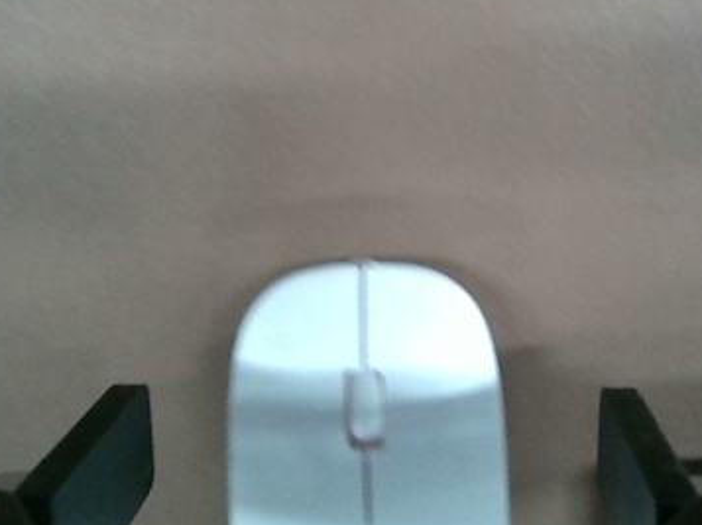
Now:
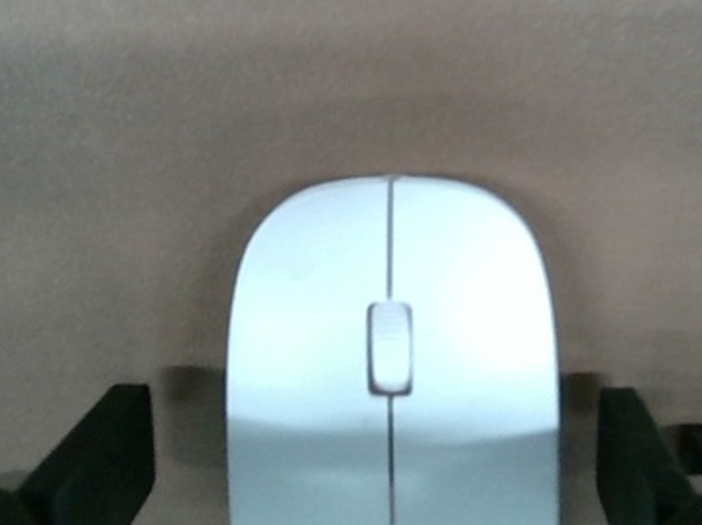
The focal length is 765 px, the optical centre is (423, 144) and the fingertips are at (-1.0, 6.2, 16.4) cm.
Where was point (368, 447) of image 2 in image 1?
[348, 490]
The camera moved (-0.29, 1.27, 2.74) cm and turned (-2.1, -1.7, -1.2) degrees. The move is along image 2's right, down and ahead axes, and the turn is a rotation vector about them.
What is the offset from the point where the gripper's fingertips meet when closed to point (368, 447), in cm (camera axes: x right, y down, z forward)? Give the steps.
Same point in image 1: (348, 490)
Lens distortion: small
Corrected for the turn = (348, 490) rotated by (2.1, 1.7, 1.2) degrees = (365, 455)
Parallax in y = 455 - 447 = 8 px, too small to triangulate
Depth ~ 12.3 cm
Right of the camera = (x - centre x) * depth / focal length = (368 - 423) * 12.3 / 765 = -0.9 cm
Down from the camera = (y - centre y) * depth / focal length = (447 - 144) * 12.3 / 765 = 4.9 cm
Offset = (right, down, depth) - fingertips = (-0.9, 4.9, 12.3) - (-1.0, 6.2, 16.4) = (0.1, -1.3, -4.1) cm
If I closed now, would that point be between the fingertips? maybe
